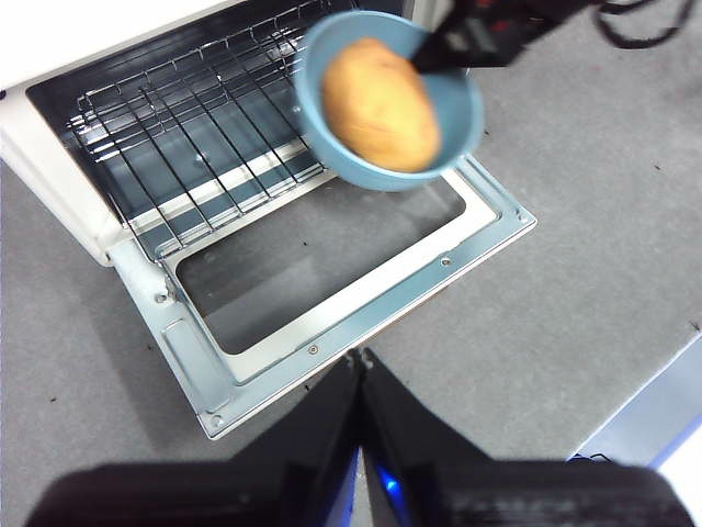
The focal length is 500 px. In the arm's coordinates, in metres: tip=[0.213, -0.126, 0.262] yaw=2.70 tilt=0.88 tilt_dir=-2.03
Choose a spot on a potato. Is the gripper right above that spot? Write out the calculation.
Potato: pixel (378, 112)
Where the gripper would land: (355, 492)
Error right in the image ≈ 0.016 m
Error up in the image ≈ 0.218 m
Image right, in the arm's axes = (cos(yaw), sin(yaw)) = (cos(2.70), sin(2.70)) = (-0.904, 0.427)
Image up, in the arm's axes = (-sin(yaw), cos(yaw)) = (-0.427, -0.904)
Move = error right × image right + error up × image up = 0.016 × (-0.904, 0.427) + 0.218 × (-0.427, -0.904) = (-0.108, -0.190) m
Goal = tip + move = (0.213, -0.126) + (-0.108, -0.190) = (0.105, -0.316) m
Length of the move = √((-0.108)² + (-0.190)²) = 0.219 m
Lined up (within 0.02 m)? 0.219 ≥ 0.02, so no
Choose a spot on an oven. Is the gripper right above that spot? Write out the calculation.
Oven: pixel (225, 306)
Where the gripper would land: (355, 492)
Error right in the image ≈ -0.104 m
Error up in the image ≈ 0.136 m
Image right, in the arm's axes = (cos(yaw), sin(yaw)) = (cos(2.70), sin(2.70)) = (-0.904, 0.427)
Image up, in the arm's axes = (-sin(yaw), cos(yaw)) = (-0.427, -0.904)
Move = error right × image right + error up × image up = -0.104 × (-0.904, 0.427) + 0.136 × (-0.427, -0.904) = (0.036, -0.167) m
Goal = tip + move = (0.213, -0.126) + (0.036, -0.167) = (0.249, -0.293) m
Length of the move = √(0.036² + (-0.167)²) = 0.171 m
Lined up (within 0.02 m)? 0.171 ≥ 0.02, so no
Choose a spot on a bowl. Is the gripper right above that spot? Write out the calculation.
Bowl: pixel (452, 90)
Where the gripper would land: (355, 492)
Error right in the image ≈ 0.070 m
Error up in the image ≈ 0.252 m
Image right, in the arm's axes = (cos(yaw), sin(yaw)) = (cos(2.70), sin(2.70)) = (-0.904, 0.427)
Image up, in the arm's axes = (-sin(yaw), cos(yaw)) = (-0.427, -0.904)
Move = error right × image right + error up × image up = 0.070 × (-0.904, 0.427) + 0.252 × (-0.427, -0.904) = (-0.171, -0.198) m
Goal = tip + move = (0.213, -0.126) + (-0.171, -0.198) = (0.042, -0.324) m
Length of the move = √((-0.171)² + (-0.198)²) = 0.262 m
Lined up (within 0.02 m)? 0.262 ≥ 0.02, so no
